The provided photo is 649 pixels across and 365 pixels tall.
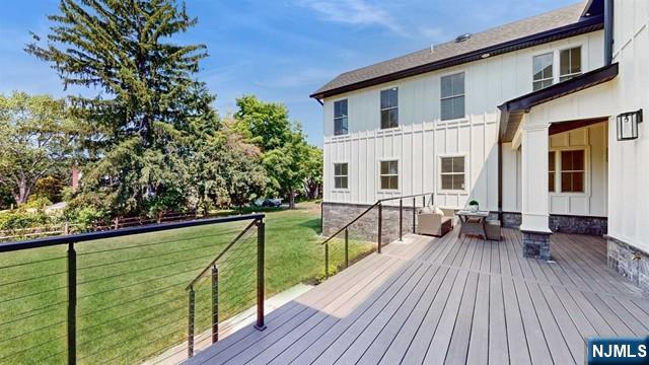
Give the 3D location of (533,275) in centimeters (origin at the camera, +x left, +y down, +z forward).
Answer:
(-298, 132, 390)

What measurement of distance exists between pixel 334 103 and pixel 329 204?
4.51 meters

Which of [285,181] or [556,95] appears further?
[285,181]

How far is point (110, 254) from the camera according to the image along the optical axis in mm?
9266

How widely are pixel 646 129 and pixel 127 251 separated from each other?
13316mm

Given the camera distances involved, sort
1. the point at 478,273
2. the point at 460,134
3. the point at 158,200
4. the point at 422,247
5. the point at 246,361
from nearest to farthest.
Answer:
the point at 246,361, the point at 478,273, the point at 422,247, the point at 460,134, the point at 158,200

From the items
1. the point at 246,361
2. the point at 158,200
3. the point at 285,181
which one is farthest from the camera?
the point at 285,181

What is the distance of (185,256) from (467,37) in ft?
42.5

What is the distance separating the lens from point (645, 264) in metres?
3.23

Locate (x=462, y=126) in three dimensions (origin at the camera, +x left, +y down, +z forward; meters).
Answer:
(-4.42, -1.80, 8.76)

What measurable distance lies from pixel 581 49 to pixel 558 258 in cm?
593

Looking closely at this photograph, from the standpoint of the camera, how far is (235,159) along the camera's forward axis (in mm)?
18312

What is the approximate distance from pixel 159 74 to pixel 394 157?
14419mm

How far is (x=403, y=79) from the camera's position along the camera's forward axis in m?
10.2

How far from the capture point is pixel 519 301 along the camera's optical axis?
307 centimetres

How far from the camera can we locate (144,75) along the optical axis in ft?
50.7

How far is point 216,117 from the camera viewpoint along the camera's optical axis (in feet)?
60.2

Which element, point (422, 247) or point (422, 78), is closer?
point (422, 247)

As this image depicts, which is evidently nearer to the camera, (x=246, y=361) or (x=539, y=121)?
(x=246, y=361)

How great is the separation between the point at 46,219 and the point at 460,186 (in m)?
17.7

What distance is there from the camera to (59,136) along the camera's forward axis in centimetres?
1730

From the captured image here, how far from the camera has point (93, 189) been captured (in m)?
14.1

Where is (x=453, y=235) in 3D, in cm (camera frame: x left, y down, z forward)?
(-318, 131, 673)
